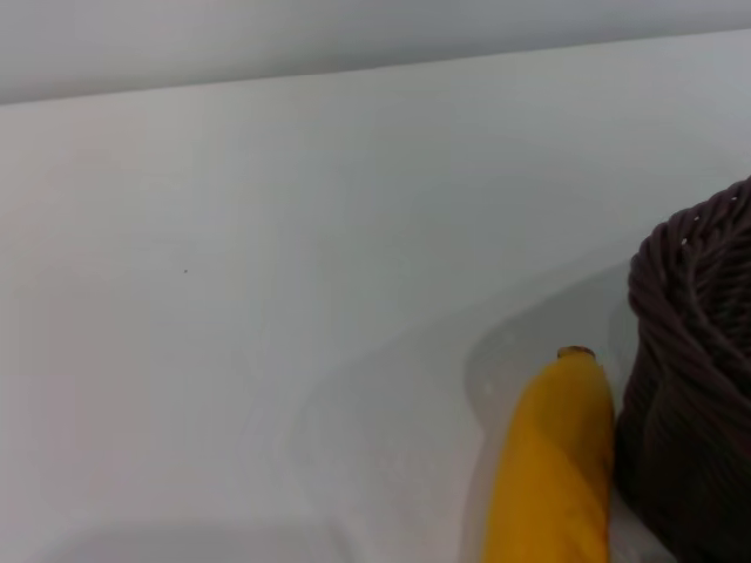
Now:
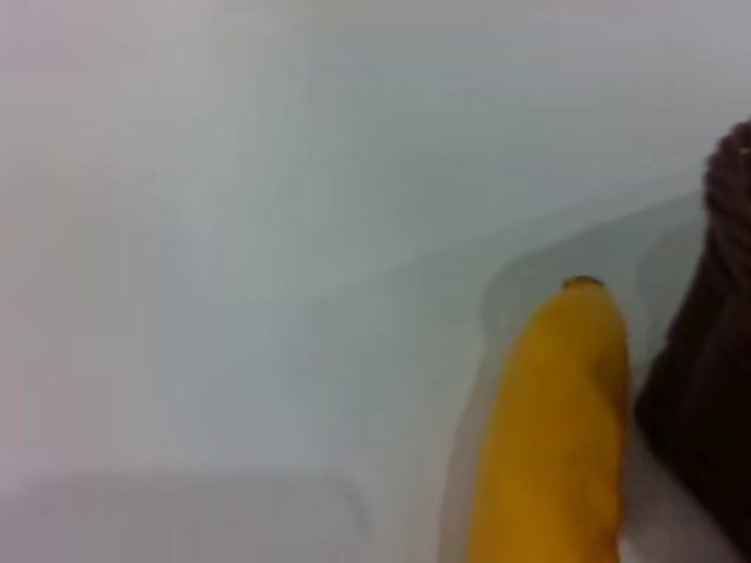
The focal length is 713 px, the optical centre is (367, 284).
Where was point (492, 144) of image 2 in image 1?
[488, 221]
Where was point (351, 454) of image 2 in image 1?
[376, 526]
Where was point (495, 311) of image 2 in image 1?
[499, 381]
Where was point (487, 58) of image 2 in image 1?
[480, 137]
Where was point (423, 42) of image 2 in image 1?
[420, 128]
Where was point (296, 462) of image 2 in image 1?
[328, 536]
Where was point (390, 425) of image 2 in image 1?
[409, 496]
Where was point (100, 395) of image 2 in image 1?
[156, 487]
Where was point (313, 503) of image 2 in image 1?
out of view
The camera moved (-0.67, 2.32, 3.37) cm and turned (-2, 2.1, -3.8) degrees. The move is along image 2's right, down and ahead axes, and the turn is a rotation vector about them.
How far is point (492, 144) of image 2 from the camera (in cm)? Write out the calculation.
In image 1: (488, 221)
Lens distortion: small
With the camera's turn undone = (488, 221) rotated by (2, -2.1, 3.8) degrees = (466, 204)
Disparity in y = 204 - 144 = 60 px
Pixels from centre = 204 - 284 = -80 px
Depth = (focal length * move down - pixels from centre * move ahead) / disparity = (713 * 2.32 - (-80) * 3.37) / 60 = (1654.16 - (-269.6)) / 60 = 1923.76 / 60 = 32.1 cm
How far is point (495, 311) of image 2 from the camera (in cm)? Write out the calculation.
In image 1: (499, 381)
Lens distortion: small
With the camera's turn undone = (499, 381) rotated by (2, -2.1, 3.8) degrees = (466, 363)
Disparity in y = 363 - 311 = 52 px
Pixels from centre = 363 - 284 = 79 px
Depth = (focal length * move down - pixels from centre * move ahead) / disparity = (713 * 2.32 - 79 * 3.37) / 52 = (1654.16 - 266.23) / 52 = 1387.93 / 52 = 26.7 cm
